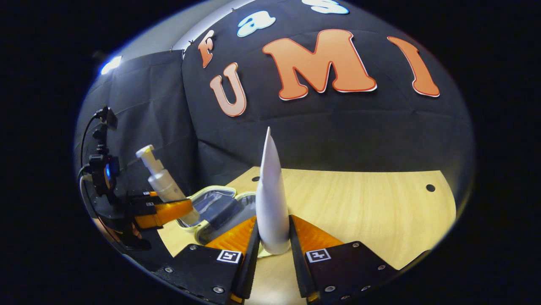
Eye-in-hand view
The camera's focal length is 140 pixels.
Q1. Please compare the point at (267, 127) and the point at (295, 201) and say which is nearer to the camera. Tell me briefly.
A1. It's the point at (295, 201).

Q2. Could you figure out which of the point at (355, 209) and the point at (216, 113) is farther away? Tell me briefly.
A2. It's the point at (216, 113).

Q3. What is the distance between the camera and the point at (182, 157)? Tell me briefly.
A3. Maybe 30.5in.

